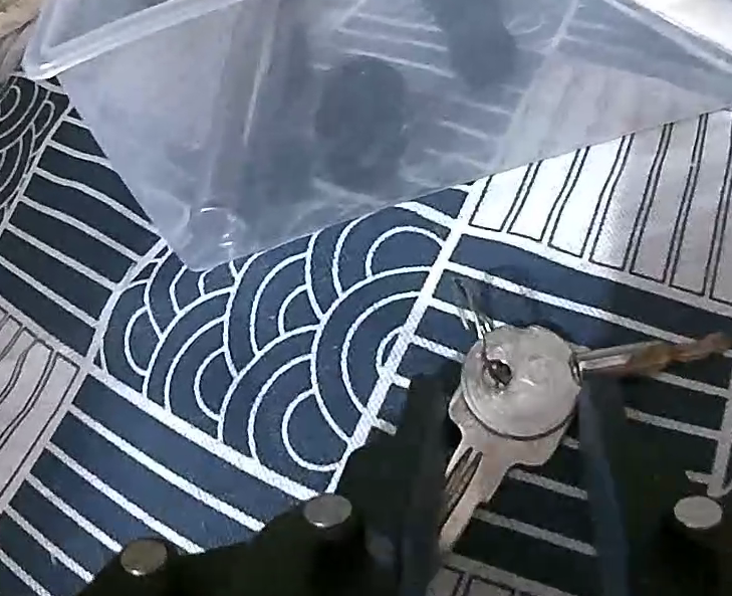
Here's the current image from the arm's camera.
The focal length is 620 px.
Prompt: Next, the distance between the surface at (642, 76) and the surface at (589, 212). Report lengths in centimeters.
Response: 3.8 centimeters

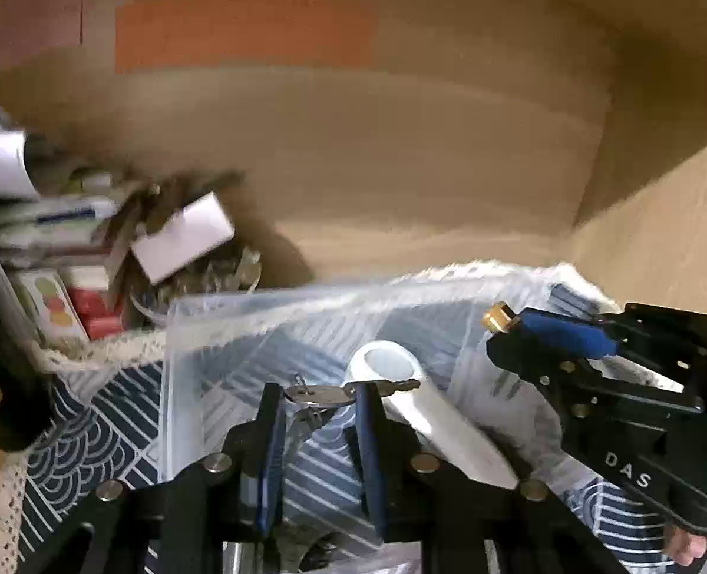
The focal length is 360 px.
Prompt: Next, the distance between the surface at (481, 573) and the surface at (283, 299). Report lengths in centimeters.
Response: 18.6 centimeters

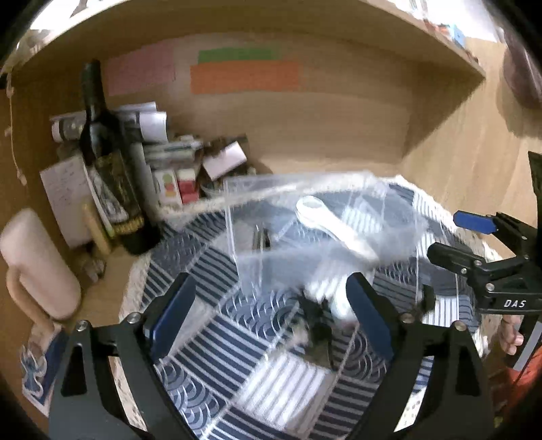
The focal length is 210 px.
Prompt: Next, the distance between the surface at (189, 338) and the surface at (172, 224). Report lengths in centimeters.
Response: 19.9 centimeters

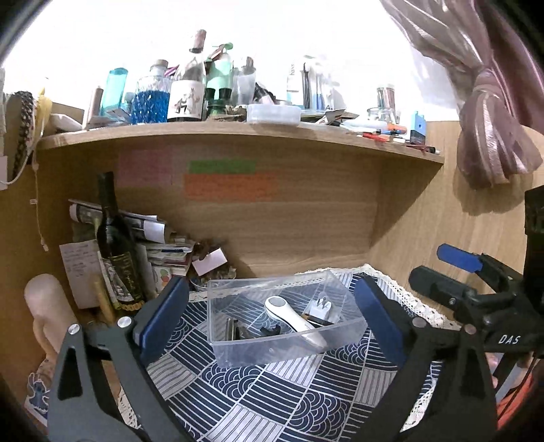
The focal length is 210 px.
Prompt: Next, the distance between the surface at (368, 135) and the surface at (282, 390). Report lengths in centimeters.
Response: 40.3 centimeters

